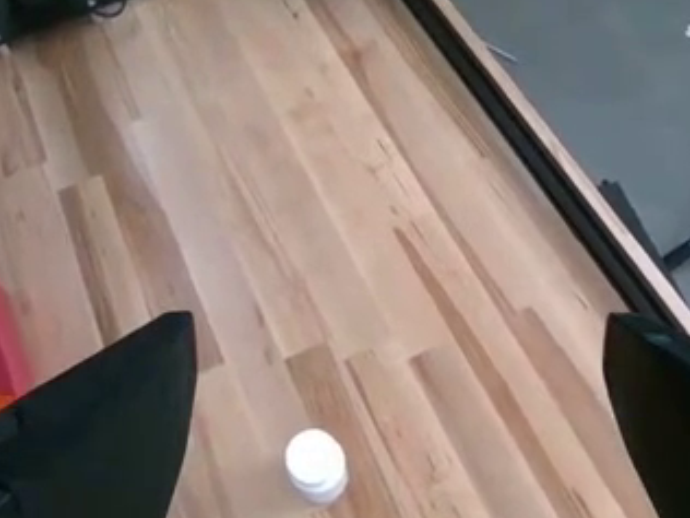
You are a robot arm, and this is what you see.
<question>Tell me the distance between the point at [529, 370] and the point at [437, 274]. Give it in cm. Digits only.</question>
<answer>11.0</answer>
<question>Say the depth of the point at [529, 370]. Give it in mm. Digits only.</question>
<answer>572</answer>
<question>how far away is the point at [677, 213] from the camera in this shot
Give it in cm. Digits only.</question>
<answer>159.0</answer>
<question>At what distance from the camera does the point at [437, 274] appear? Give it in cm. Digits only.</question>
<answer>61.4</answer>
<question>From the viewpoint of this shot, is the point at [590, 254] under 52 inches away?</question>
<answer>yes</answer>
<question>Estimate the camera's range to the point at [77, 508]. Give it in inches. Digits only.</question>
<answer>2.7</answer>
